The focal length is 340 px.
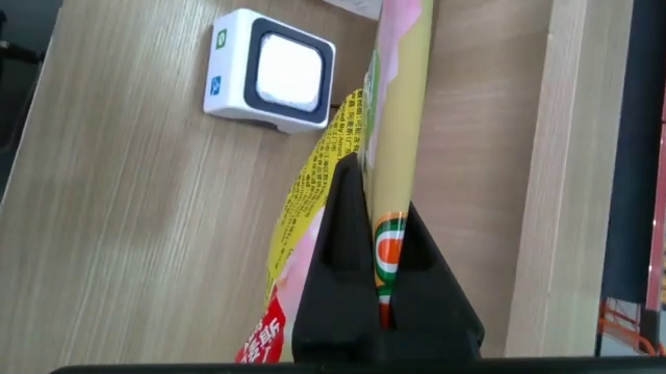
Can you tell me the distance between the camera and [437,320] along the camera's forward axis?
0.219ft

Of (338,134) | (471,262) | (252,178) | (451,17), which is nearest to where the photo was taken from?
(338,134)

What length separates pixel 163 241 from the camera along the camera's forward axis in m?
0.325

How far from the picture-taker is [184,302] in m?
0.341

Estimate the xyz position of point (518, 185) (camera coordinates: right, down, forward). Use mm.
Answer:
(247, 1, 449)

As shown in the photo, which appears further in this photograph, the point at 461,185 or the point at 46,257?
the point at 461,185

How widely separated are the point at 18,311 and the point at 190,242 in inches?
5.30

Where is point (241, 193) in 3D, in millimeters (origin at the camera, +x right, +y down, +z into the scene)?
(-99, 10, 376)

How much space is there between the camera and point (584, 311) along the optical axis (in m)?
0.329

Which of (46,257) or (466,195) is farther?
(466,195)

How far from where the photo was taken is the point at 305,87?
0.344 meters

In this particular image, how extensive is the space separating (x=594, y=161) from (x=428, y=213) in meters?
0.244

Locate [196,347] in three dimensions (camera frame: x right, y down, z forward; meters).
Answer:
(-0.142, 0.171, 0.353)

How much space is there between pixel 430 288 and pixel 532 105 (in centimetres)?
47.9

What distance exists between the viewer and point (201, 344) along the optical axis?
0.356 meters

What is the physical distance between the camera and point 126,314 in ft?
1.007

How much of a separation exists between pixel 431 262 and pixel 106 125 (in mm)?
308

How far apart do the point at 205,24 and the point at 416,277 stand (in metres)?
0.350

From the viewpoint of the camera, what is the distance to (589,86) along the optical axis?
0.998 ft

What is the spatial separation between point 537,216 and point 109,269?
367 mm

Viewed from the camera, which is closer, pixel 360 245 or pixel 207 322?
pixel 360 245

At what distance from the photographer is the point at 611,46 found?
1.151 ft

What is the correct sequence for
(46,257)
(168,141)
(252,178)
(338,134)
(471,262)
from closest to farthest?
(338,134) → (46,257) → (168,141) → (252,178) → (471,262)
